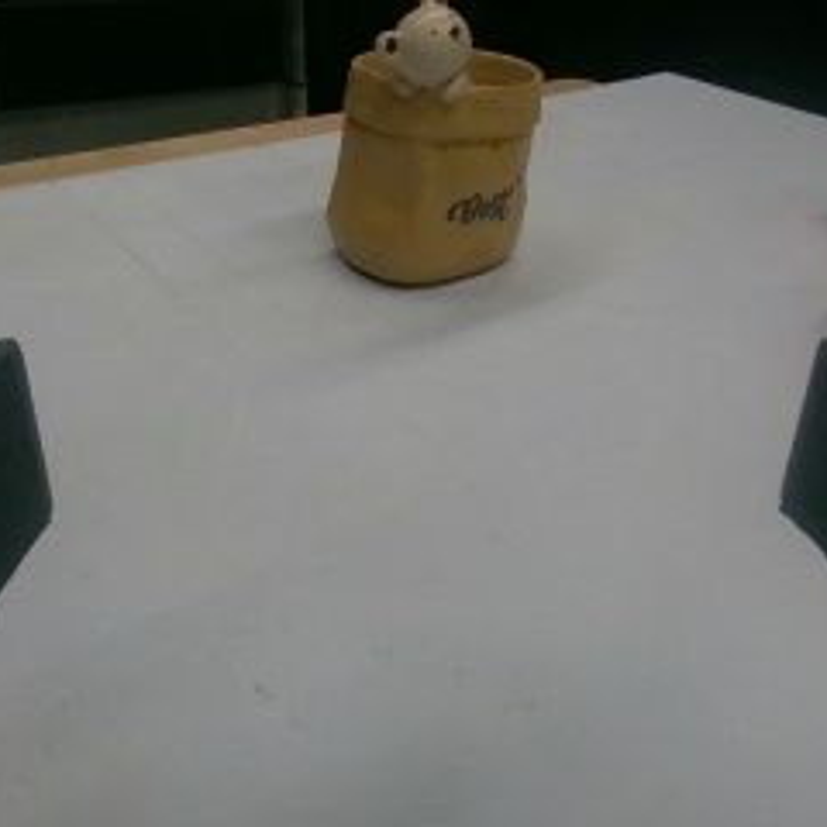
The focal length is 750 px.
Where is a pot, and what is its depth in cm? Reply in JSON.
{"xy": [435, 167], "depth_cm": 27.9}
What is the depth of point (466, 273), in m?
0.317
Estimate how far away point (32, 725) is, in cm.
14.9
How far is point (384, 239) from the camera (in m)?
0.297
